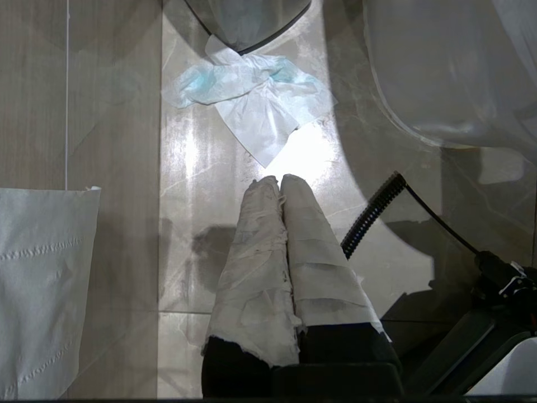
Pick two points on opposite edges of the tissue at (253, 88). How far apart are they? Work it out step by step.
Real size: about 13.9 cm
Edge pixels: (228, 127), (276, 56)
Size in the image = sqrt((276 - 228)^2 + (127 - 56)^2) = 86 px
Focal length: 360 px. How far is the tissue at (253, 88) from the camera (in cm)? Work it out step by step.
Depth = focal length * real size / size in the image = 360 * 13.9 / 86 = 58.2 cm
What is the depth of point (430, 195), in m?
0.590
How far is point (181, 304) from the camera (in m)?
0.614
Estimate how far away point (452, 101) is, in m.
0.447
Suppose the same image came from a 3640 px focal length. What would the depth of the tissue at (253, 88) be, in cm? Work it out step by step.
Depth = focal length * real size / size in the image = 3640 * 13.9 / 86 = 588.3 cm
